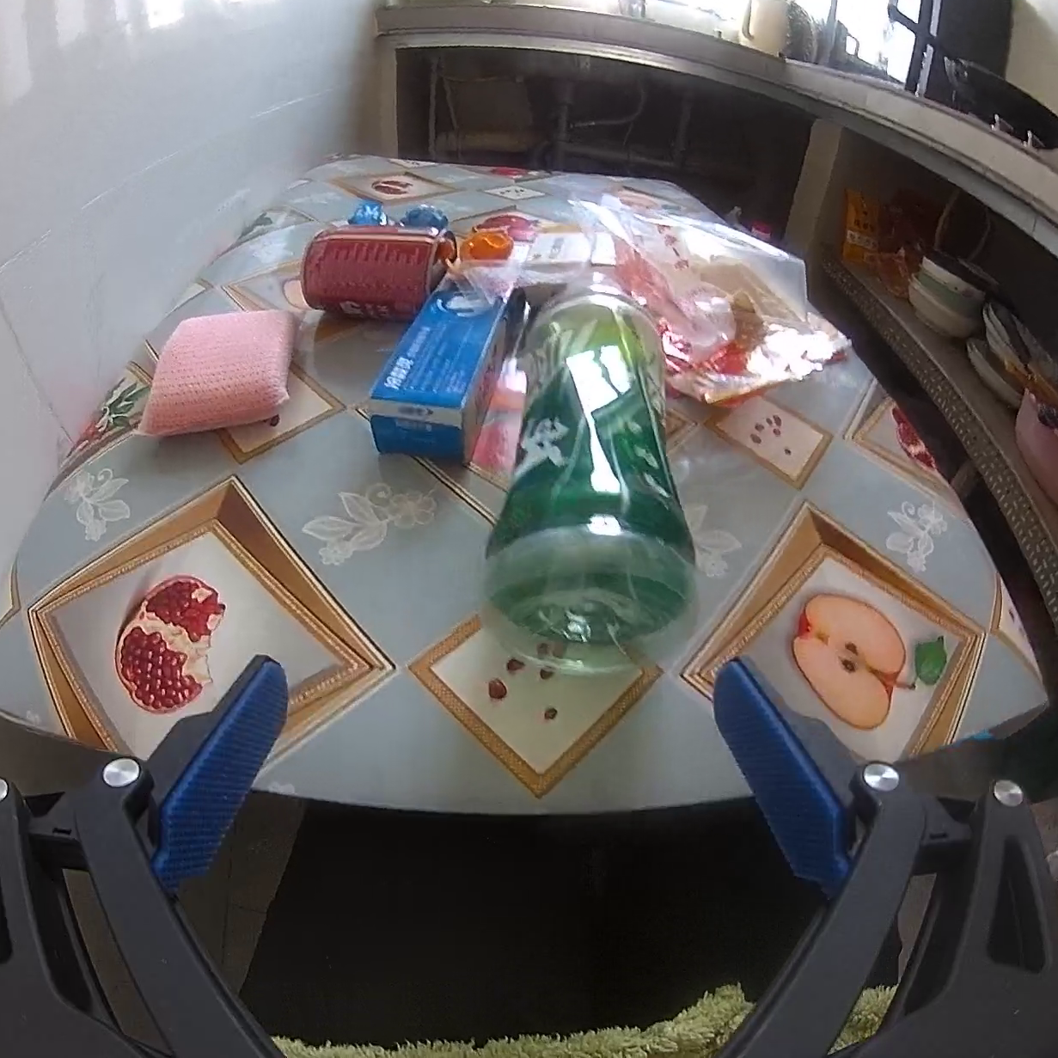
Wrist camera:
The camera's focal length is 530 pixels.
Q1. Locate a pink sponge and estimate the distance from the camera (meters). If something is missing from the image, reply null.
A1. <219, 375>, 0.247 metres

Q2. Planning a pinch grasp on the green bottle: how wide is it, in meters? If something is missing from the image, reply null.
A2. 0.056 metres.

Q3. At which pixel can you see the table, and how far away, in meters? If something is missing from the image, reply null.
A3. <357, 500>, 0.235 metres

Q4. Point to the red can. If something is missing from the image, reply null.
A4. <370, 272>

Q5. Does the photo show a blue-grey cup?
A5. No.

